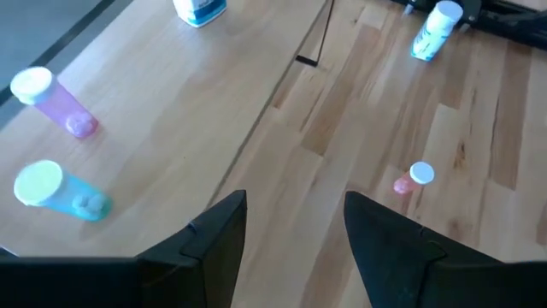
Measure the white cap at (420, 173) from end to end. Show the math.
True span ≈ 3.0 cm
Endpoints: (409, 173), (434, 173)
Span in pixels = 434 - 409 = 25 px
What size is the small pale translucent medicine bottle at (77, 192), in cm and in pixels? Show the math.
True span ≈ 6.4 cm
Endpoints: (17, 177), (111, 201)
Span in pixels = √((111 - 17)² + (201 - 177)²) = 97 px
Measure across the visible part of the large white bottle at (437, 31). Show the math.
True span ≈ 4.3 cm
Endpoints: (424, 23), (447, 38)
Span in pixels = √((447 - 424)² + (38 - 23)²) = 27 px
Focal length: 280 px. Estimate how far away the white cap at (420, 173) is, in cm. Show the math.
Depth = focal length · true span / span in pixels = 280 · 3.0 / 25 = 33.6 cm
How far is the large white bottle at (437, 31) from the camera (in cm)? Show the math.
Depth = focal length · true span / span in pixels = 280 · 4.3 / 27 = 44.6 cm
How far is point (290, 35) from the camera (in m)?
0.295
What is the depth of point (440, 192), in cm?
38.5
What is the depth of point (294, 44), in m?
0.290
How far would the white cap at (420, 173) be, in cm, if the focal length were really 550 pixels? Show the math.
Depth = focal length · true span / span in pixels = 550 · 3.0 / 25 = 66.0 cm
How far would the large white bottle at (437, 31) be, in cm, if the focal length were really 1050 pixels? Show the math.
Depth = focal length · true span / span in pixels = 1050 · 4.3 / 27 = 167.2 cm
